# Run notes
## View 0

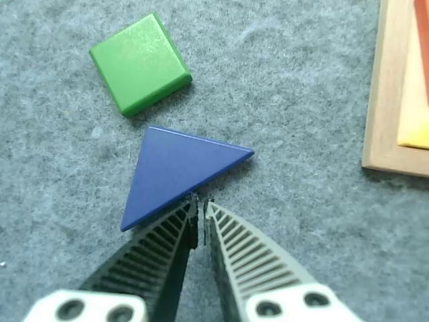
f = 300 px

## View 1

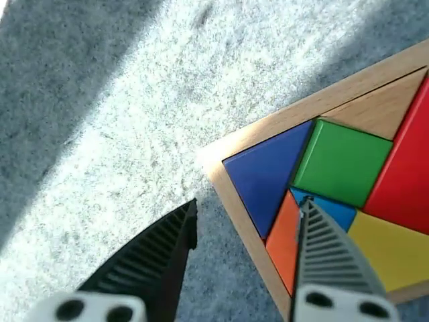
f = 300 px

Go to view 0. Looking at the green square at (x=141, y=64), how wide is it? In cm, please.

3.4 cm.

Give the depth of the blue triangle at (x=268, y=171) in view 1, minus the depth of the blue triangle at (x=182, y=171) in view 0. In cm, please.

2.7 cm.

